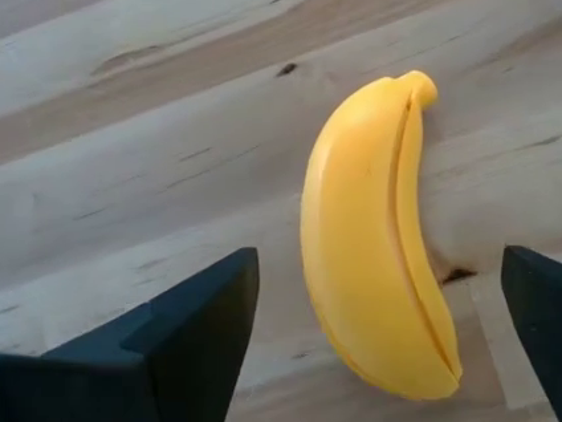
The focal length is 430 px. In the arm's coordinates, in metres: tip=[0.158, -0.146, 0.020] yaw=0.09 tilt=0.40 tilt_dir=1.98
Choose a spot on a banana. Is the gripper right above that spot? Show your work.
Banana: pixel (379, 287)
Spot straight below the gripper: (385, 257)
Error right in the image ~ -0.002 m
Error up in the image ~ -0.009 m
Image right, in the arm's axes = (cos(yaw), sin(yaw)) = (cos(0.09), sin(0.09)) = (0.996, 0.090)
Image up, in the arm's axes = (-sin(yaw), cos(yaw)) = (-0.090, 0.996)
Move = error right * image right + error up * image up = -0.002 * (0.996, 0.090) + (-0.009) * (-0.090, 0.996) = (-0.001, -0.009) m
Goal = tip + move = (0.158, -0.146) + (-0.001, -0.009) = (0.157, -0.155) m
Length of the move = sqrt((-0.001)**2 + (-0.009)**2) = 0.009 m
Lined up (within 0.02 m)? 0.009 < 0.02, so yes
